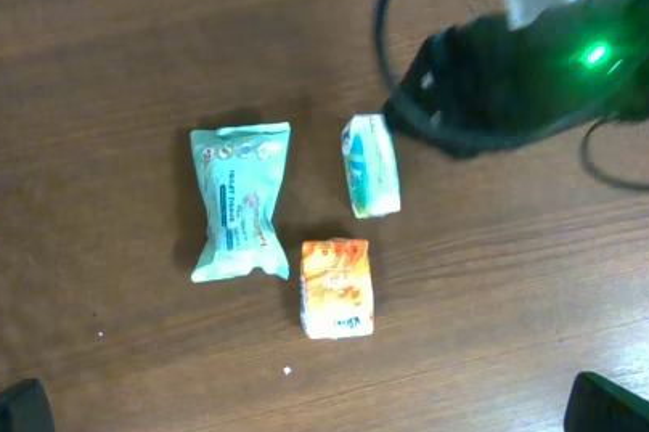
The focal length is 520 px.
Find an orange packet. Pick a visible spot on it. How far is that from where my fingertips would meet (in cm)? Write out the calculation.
Where the fingertips would meet: at (309, 405), depth: about 9.5 cm
Orange packet: at (338, 317), depth: about 40.3 cm
Forward = object depth - fingertip depth = 40.3 - 9.5 = 30.8 cm
Right of the fingertips: about 1.9 cm
Down from the fingertips: about 4.0 cm
Distance = sqrt(forward^2 + right^2 + down^2) = sqrt(30.8^2 + 1.9^2 + 4.0^2) = 31.1 cm
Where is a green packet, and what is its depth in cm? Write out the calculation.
Pixel: (238, 154)
Edges: (240, 127), (240, 275)
Size in the image = 275 - 127 = 148 px
Physical size: about 11.5 cm
Depth = focal length * physical size / size in the image = 520 * 11.5 / 148 = 40.4 cm
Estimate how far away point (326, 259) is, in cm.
40.5
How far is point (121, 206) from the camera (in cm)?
42.5
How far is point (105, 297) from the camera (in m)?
0.418
